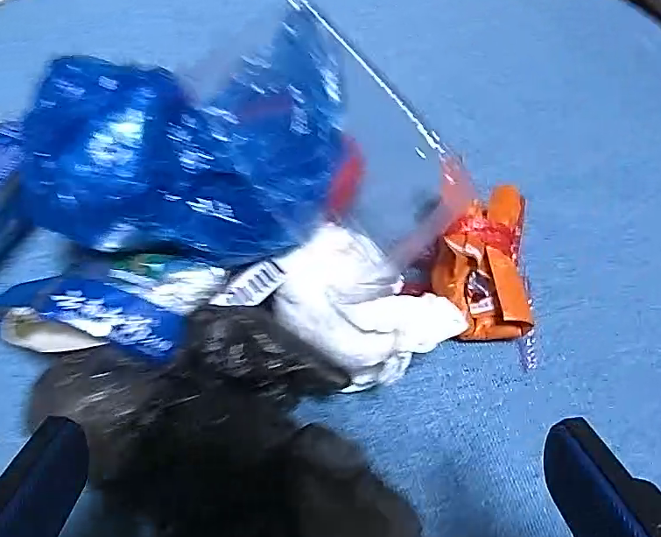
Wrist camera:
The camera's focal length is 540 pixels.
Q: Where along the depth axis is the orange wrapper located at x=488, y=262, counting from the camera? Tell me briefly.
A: The orange wrapper located at x=488, y=262 is at a depth of 18 cm.
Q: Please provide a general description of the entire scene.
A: A pile of crumpled bags, wrappers and other items lies on a light blue surface. The items are mainly blue, black, white and orange, and some transparent plastic is also visible. Two dark gripper tips appear at the lower left and lower right edges.
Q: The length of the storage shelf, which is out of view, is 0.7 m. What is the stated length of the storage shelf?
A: The stated length of the storage shelf is 0.7 m.
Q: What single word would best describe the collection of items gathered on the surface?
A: Trash
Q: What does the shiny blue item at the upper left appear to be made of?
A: Thin, crinkled plastic
